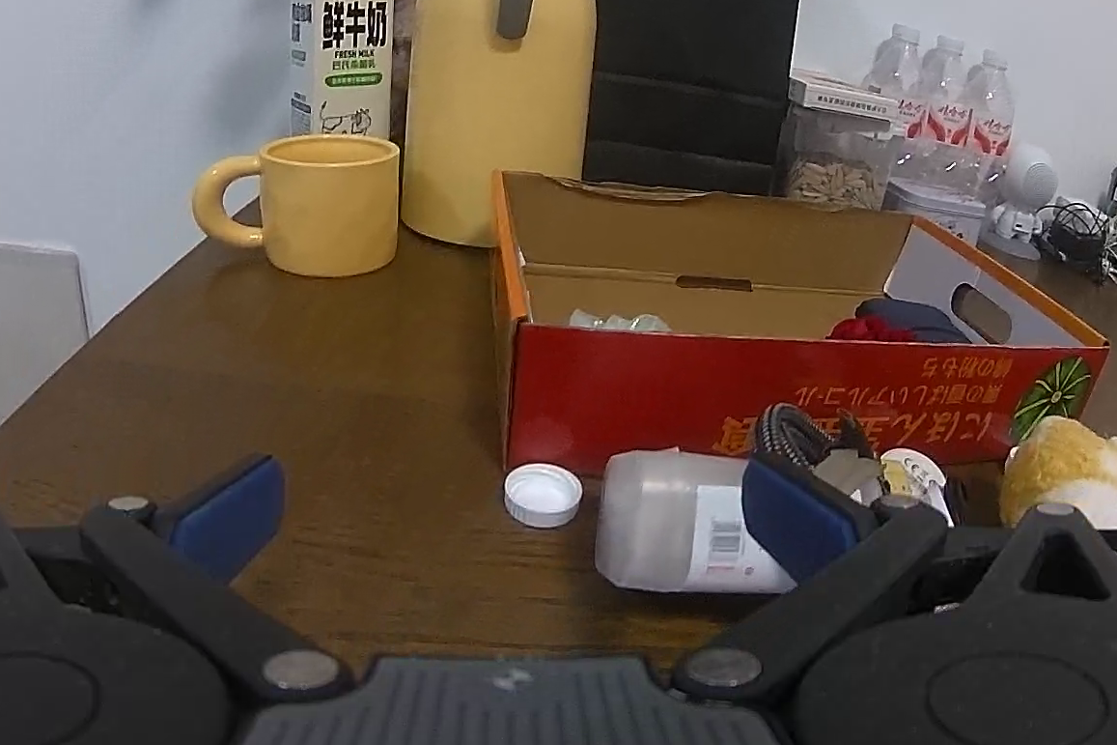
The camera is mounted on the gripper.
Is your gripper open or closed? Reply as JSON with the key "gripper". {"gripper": "open"}
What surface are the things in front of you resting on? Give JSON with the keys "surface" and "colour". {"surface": "table", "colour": "brown"}
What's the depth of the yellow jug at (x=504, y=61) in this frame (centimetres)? Estimated at 47.5 centimetres.
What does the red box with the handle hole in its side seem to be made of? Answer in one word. Cardboard
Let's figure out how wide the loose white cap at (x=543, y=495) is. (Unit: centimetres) Just about 3.0 centimetres.
